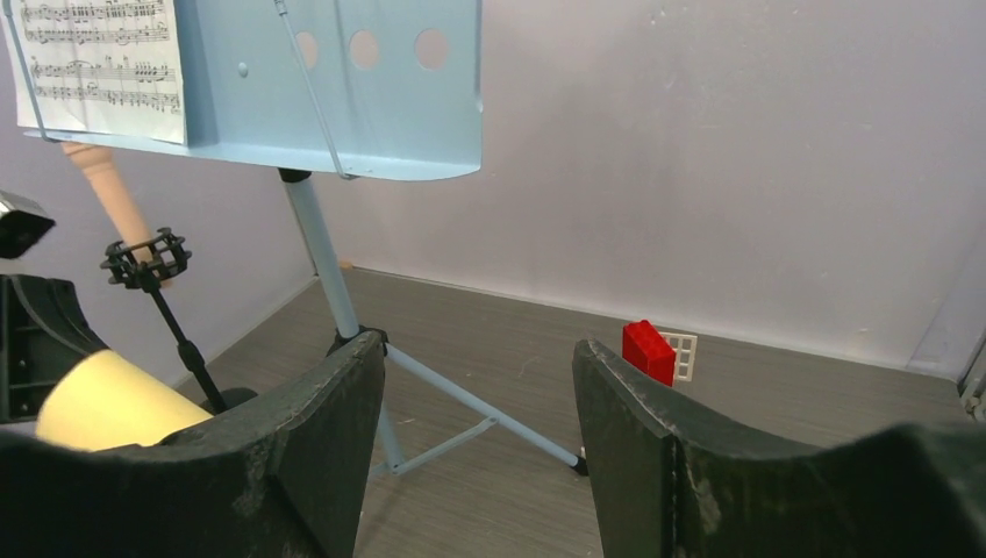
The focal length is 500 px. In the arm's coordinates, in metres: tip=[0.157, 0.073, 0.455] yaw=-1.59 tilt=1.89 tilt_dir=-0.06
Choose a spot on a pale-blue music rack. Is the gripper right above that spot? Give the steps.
Pale-blue music rack: at (285, 113)
Going straight down, the gripper lands: below the image
Error right in the image ~ -0.120 m
Error up in the image ~ 0.209 m
Image right, in the arm's axes = (cos(yaw), sin(yaw)) = (cos(-1.59), sin(-1.59)) = (-0.019, -1.000)
Image up, in the arm's axes = (-sin(yaw), cos(yaw)) = (1.000, -0.019)
Move = error right * image right + error up * image up = -0.120 * (-0.019, -1.000) + 0.209 * (1.000, -0.019) = (0.211, 0.116) m
New position = tip + move = (0.157, 0.073) + (0.211, 0.116) = (0.368, 0.189) m
Length of the move = sqrt(0.211**2 + 0.116**2) = 0.241 m
Lined up (within 0.02 m)? 0.241 >= 0.02, so no
